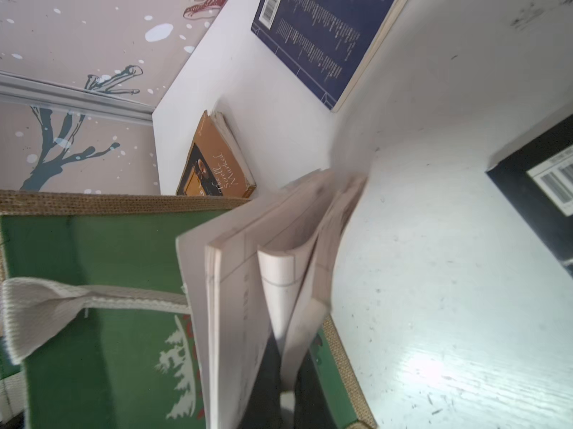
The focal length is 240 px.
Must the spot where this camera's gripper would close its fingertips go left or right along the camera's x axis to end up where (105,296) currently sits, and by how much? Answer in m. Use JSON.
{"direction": "left", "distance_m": 0.101}

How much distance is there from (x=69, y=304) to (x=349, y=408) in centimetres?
23.7

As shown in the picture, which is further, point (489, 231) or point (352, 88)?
point (352, 88)

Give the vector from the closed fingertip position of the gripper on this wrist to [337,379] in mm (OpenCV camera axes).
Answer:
(49, 100, 139)

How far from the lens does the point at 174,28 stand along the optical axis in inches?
17.92

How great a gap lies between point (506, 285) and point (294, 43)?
287mm

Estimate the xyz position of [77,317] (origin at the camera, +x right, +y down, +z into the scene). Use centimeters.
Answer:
(-10.9, 5.0, 12.7)

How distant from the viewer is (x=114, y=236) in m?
0.160

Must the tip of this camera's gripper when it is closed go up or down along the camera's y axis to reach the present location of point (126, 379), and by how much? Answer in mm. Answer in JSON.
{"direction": "down", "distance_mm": 35}

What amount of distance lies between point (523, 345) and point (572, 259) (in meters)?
0.062

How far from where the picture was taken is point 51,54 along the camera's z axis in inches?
18.44

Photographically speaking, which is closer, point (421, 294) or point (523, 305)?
point (523, 305)

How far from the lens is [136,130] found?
2.218 ft

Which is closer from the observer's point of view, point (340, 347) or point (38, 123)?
point (340, 347)

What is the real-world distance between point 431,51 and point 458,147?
0.074m

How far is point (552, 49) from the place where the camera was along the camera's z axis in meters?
0.141

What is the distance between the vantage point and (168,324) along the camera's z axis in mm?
154

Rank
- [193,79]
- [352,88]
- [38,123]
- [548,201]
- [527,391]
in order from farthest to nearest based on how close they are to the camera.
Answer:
1. [38,123]
2. [193,79]
3. [352,88]
4. [527,391]
5. [548,201]

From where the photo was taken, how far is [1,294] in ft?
0.352

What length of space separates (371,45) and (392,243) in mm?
162

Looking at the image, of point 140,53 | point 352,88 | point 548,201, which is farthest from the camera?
point 140,53

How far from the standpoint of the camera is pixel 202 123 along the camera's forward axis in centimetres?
39.0

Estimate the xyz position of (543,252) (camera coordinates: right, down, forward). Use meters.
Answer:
(0.159, 0.022, 0.149)

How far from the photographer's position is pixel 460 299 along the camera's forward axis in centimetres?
17.9

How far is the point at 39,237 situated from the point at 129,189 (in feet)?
1.944

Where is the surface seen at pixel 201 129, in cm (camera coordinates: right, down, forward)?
(-14.0, -13.1, 39.5)

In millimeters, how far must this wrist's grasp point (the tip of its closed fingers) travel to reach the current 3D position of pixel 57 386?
116
